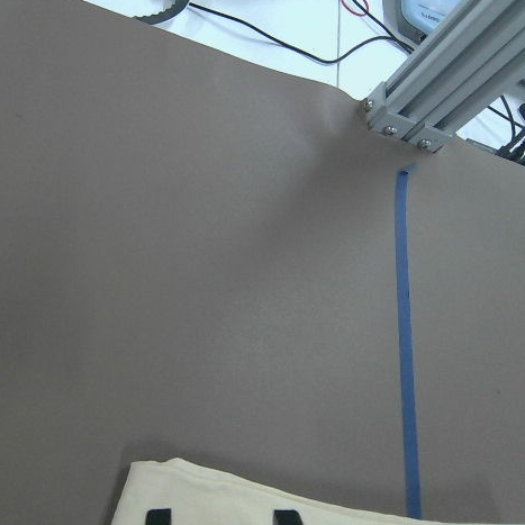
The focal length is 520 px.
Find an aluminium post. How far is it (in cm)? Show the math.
Pixel: (456, 65)
Endpoints: (433, 32), (497, 96)
Apparent span = sqrt((497 - 433)**2 + (96 - 32)**2) = 91 px
Physical span ~ 6.5 cm
Depth = focal length * physical span / apparent span = 520 * 6.5 / 91 = 37.1 cm
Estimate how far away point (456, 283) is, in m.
0.380
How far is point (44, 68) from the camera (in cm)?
34.6
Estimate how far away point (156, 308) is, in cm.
30.1
